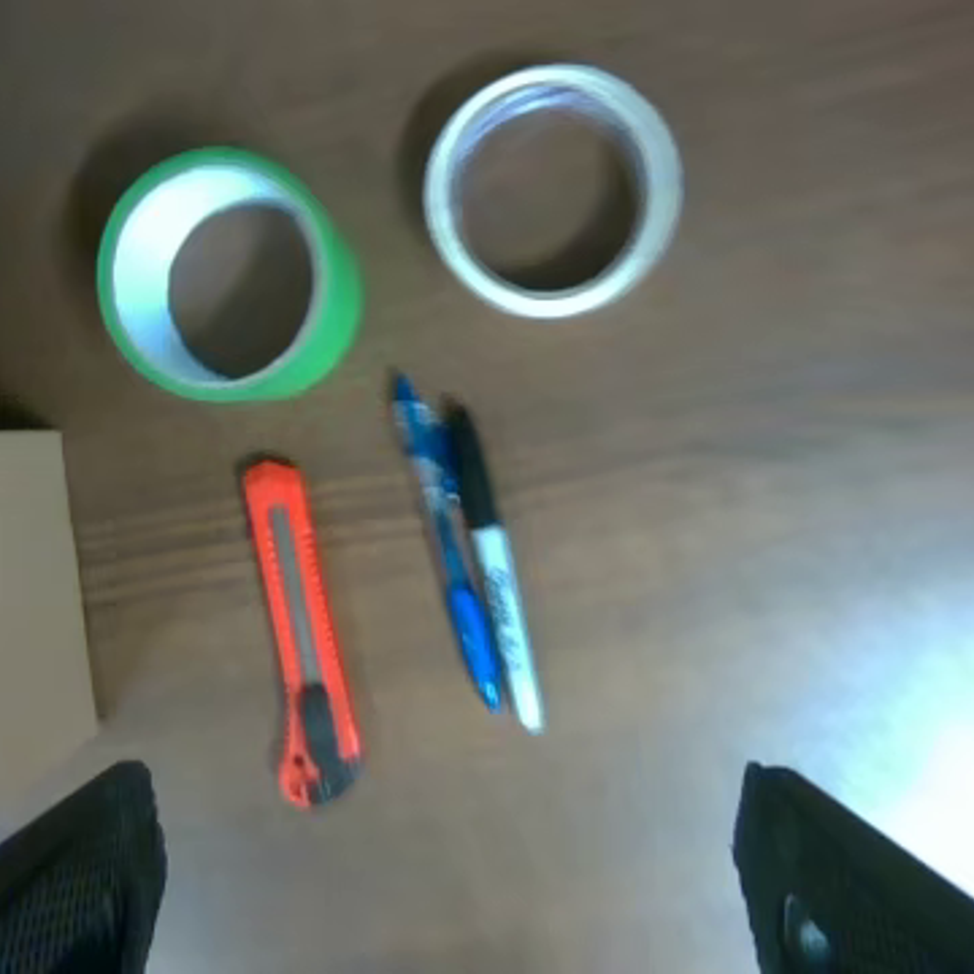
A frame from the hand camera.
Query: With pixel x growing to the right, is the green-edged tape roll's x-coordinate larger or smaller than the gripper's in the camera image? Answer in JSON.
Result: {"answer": "smaller"}
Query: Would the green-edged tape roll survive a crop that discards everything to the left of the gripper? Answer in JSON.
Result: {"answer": "no"}
